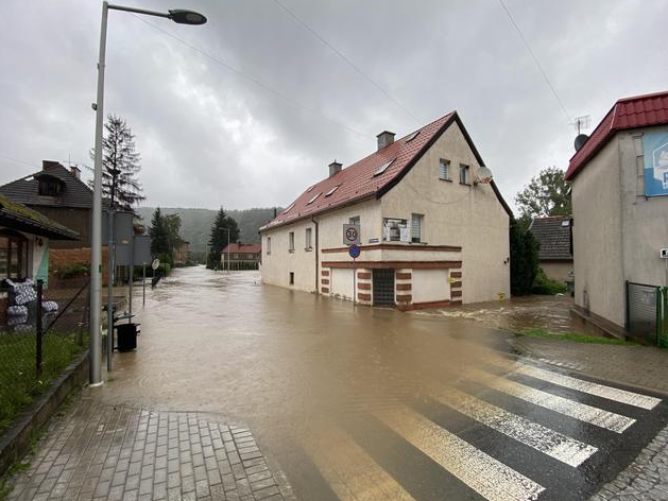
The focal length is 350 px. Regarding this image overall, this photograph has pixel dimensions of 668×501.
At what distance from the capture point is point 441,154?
55.7 feet

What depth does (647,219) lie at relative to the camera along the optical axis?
8.50 metres

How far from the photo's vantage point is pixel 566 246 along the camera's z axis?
88.1 feet

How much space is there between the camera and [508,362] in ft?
22.2

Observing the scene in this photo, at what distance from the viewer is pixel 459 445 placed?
3.70 metres

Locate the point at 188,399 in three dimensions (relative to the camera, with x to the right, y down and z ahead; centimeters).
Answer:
(-208, 214, 494)

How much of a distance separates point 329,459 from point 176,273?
180 feet

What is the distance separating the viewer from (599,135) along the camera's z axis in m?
10.2

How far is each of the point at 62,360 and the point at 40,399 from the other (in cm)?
152

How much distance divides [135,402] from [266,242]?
2578 cm

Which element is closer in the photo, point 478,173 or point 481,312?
point 481,312

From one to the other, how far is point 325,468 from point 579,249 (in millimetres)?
13736

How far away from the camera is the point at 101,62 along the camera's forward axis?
5617 mm

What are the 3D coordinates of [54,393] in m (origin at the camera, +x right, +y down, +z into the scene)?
(-3.57, 1.83, 4.41)

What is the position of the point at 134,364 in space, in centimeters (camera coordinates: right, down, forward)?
(-383, 219, 662)

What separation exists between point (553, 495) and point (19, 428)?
16.7ft

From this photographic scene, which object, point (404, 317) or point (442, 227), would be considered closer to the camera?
point (404, 317)

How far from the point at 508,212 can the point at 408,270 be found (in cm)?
922

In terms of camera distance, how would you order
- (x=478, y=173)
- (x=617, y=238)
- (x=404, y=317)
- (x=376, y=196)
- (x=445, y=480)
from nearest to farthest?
1. (x=445, y=480)
2. (x=617, y=238)
3. (x=404, y=317)
4. (x=376, y=196)
5. (x=478, y=173)

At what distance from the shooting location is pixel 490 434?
3936 millimetres

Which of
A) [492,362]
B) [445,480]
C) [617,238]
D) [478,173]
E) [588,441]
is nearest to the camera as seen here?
[445,480]

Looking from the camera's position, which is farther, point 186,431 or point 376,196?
point 376,196

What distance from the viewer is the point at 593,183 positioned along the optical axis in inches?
432
